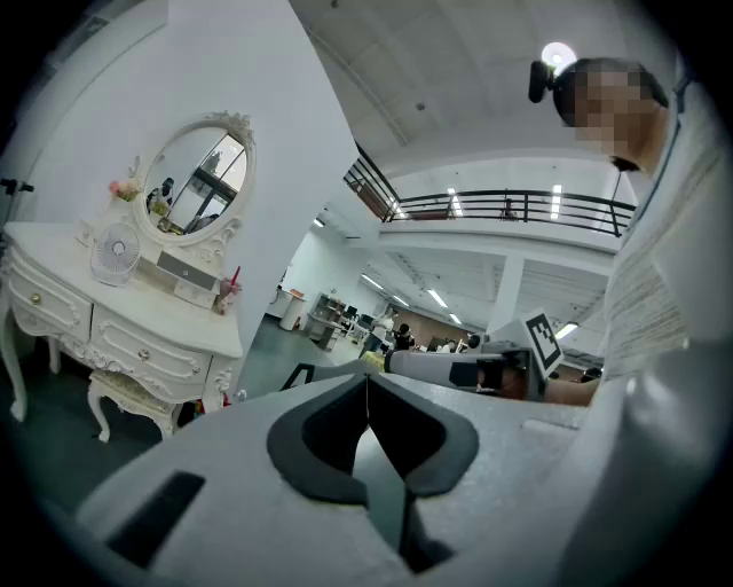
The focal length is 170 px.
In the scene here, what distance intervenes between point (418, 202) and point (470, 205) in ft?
3.74

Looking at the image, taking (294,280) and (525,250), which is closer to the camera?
(525,250)

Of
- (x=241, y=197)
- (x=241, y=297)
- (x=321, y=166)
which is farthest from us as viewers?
(x=321, y=166)

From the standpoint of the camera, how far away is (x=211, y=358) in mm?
418

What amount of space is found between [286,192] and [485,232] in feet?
7.71

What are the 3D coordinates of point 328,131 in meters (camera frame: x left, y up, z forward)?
(0.250, 1.026, 0.870)

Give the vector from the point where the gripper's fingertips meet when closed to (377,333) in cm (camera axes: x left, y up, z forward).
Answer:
(-24.8, -100.0, 405.8)

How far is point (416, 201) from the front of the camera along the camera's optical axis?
361.0cm

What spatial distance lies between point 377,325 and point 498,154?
466.8 cm

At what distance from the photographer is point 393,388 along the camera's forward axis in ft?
0.28

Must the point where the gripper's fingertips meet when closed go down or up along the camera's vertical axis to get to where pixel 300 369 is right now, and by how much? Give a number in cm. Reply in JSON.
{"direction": "down", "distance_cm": 42.1}

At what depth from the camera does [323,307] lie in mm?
4423

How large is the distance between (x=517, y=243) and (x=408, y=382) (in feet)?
8.39

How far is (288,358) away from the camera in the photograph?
2.53m

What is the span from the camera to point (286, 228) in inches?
35.15

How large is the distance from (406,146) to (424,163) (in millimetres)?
880

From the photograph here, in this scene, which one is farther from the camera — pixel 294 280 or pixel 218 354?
pixel 294 280

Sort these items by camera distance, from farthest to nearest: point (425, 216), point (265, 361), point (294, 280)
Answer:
point (294, 280)
point (425, 216)
point (265, 361)

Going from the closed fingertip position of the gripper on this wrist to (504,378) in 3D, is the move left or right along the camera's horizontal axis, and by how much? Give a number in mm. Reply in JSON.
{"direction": "right", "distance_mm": 115}

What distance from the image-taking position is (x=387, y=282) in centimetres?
522.5

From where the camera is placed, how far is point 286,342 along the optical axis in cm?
311.4

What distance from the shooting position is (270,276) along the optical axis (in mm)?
894

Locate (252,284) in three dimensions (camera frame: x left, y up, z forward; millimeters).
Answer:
(608, 28, 824)

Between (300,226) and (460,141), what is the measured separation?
13.872 ft

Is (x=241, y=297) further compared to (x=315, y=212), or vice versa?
(x=315, y=212)

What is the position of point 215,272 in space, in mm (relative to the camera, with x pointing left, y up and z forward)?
(632, 75, 589)

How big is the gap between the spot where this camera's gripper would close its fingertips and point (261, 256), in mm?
943
